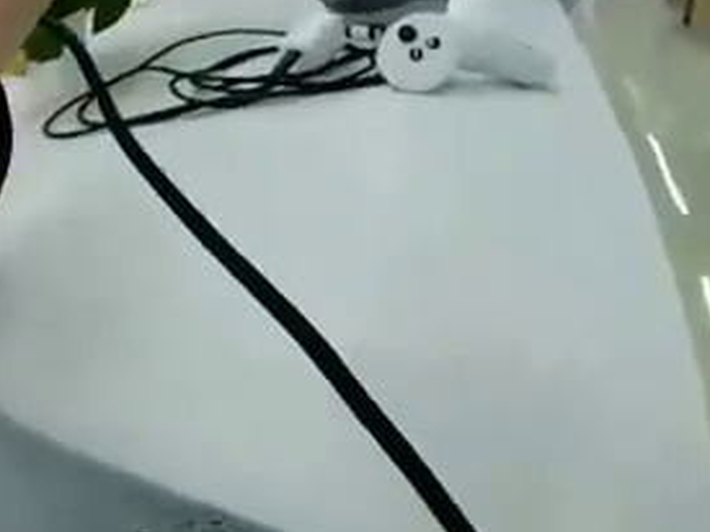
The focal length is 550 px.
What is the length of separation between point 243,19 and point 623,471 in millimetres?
735

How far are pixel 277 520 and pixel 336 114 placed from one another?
28.9 cm

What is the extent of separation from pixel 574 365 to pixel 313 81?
1.025 feet

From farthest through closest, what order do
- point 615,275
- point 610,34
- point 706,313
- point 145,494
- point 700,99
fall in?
point 610,34
point 700,99
point 706,313
point 615,275
point 145,494

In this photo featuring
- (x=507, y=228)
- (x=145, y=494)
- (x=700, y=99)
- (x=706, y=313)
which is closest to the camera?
(x=145, y=494)

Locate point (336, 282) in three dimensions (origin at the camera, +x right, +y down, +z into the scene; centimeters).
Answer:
(-0.7, 0.7, 21.7)

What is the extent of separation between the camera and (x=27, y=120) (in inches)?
18.18

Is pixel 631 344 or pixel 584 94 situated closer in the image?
pixel 631 344

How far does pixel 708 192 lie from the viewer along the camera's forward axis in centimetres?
197.2

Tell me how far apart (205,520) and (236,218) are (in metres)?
0.16

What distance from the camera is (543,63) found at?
1.282 feet

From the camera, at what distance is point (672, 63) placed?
11.025 feet

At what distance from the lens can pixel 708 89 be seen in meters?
3.00

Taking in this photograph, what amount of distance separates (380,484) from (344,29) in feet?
1.48

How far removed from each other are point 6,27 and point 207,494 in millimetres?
143

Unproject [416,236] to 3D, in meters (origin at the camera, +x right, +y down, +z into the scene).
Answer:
(0.027, -0.013, 0.242)

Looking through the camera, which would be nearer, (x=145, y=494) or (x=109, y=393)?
(x=145, y=494)

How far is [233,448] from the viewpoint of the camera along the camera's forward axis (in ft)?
0.51

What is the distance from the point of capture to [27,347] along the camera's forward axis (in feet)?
0.65

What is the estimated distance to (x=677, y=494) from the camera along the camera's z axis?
13.1 cm

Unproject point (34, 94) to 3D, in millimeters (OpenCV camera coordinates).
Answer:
(-346, -197, 501)

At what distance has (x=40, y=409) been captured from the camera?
6.71 inches
